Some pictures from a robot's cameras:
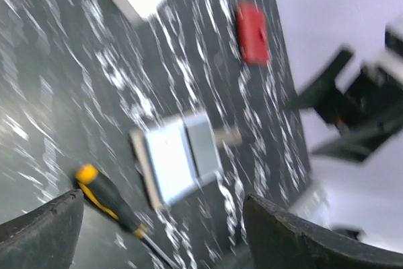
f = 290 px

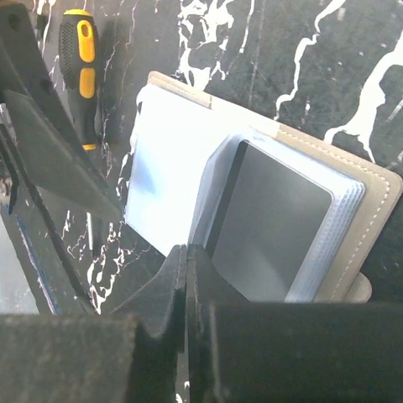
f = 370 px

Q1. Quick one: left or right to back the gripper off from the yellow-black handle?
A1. right

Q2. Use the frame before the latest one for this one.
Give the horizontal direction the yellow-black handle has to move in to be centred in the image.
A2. right

